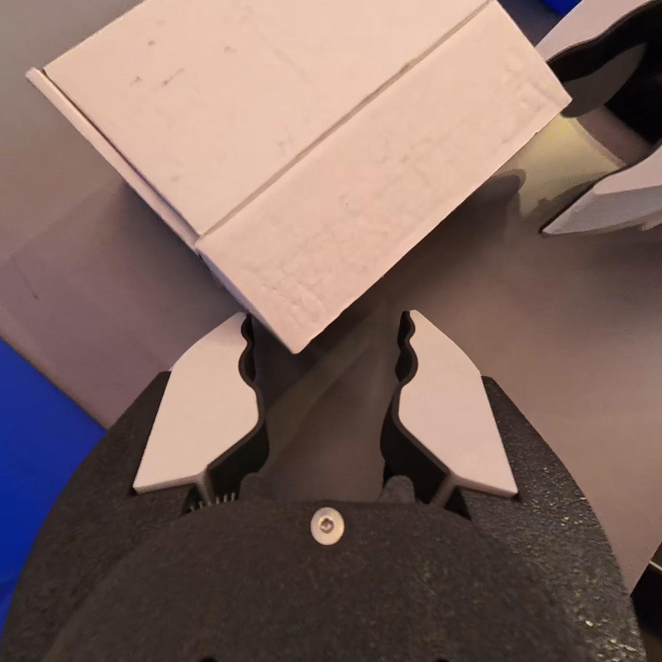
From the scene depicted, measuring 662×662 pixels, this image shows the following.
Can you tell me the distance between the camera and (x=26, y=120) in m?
0.16

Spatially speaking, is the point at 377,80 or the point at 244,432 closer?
the point at 244,432

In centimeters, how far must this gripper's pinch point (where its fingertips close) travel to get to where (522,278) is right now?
11.7

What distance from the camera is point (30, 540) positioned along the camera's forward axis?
81 millimetres

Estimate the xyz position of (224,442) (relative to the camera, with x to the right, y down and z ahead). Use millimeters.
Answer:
(-26, 27, 67)

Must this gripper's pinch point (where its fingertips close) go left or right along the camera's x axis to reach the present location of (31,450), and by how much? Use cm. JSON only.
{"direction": "left", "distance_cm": 11.3}

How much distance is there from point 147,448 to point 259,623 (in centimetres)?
4.5

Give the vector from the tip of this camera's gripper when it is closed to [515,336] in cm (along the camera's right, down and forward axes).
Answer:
(10.6, 1.1, 1.3)

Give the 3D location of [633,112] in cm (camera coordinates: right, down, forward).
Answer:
(19.0, -13.7, 17.5)

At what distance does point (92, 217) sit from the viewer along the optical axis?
15.7 centimetres

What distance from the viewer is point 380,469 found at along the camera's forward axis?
14.4 cm

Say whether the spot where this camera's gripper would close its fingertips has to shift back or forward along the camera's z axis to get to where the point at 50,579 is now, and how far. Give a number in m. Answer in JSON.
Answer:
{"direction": "back", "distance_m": 0.098}

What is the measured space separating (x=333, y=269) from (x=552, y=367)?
0.465 ft

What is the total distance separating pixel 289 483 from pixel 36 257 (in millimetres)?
184

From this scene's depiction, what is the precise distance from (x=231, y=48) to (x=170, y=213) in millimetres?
63

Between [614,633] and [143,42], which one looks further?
[143,42]

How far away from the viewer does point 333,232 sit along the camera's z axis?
0.10m

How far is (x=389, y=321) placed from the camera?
0.511 feet

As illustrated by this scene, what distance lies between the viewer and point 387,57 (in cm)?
10.3

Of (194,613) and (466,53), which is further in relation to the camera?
(466,53)

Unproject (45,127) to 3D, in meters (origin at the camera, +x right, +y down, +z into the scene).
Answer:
(-0.168, -0.120, 0.164)

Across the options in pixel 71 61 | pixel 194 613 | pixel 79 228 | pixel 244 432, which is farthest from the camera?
pixel 79 228

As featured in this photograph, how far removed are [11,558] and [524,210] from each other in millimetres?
265

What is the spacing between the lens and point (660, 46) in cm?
11.5

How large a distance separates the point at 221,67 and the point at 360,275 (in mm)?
88

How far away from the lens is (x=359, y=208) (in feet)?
0.33

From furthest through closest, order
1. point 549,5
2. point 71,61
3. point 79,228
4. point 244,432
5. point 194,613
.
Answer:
point 549,5, point 79,228, point 71,61, point 244,432, point 194,613
